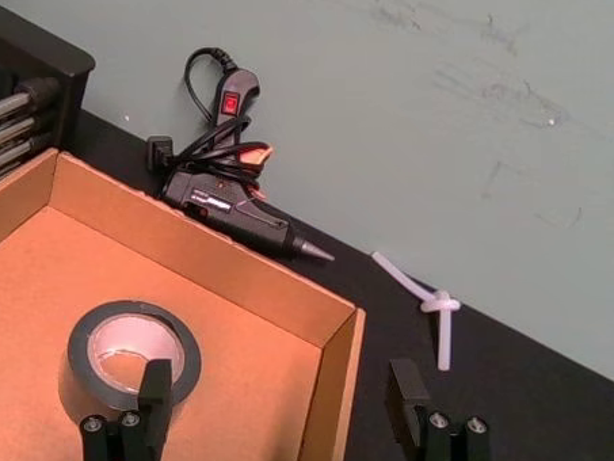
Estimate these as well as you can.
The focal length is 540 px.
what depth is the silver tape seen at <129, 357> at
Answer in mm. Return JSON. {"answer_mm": 259}
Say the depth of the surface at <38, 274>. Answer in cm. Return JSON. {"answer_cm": 27.2}
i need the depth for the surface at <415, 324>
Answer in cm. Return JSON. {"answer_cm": 38.0}
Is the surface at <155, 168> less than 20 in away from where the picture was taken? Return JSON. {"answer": true}
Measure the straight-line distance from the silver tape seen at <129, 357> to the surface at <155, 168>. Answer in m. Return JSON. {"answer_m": 0.159}
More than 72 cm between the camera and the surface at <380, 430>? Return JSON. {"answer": false}
